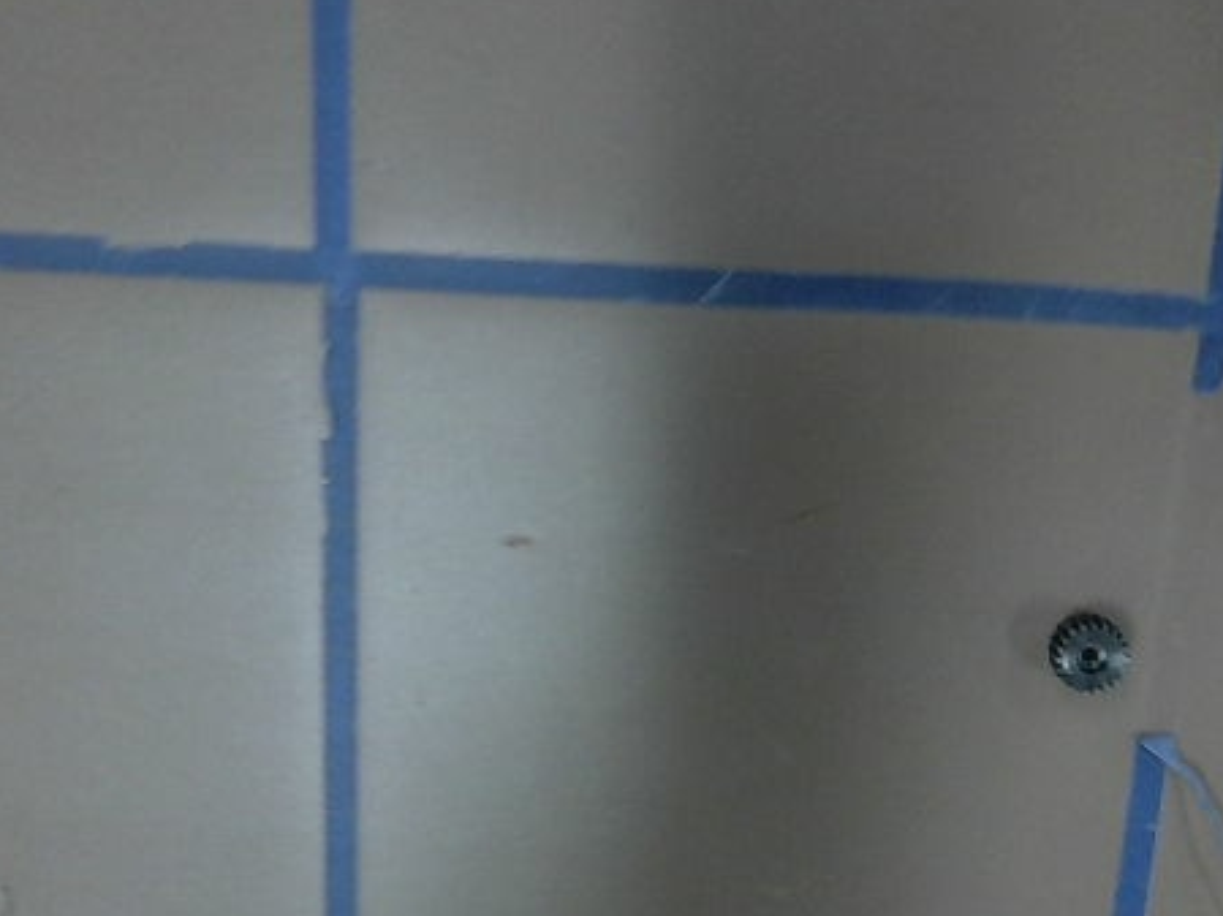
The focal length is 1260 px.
Give me the width of the smaller black gear, please. Use centimetres. Format: JSON
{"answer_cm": 2.4}
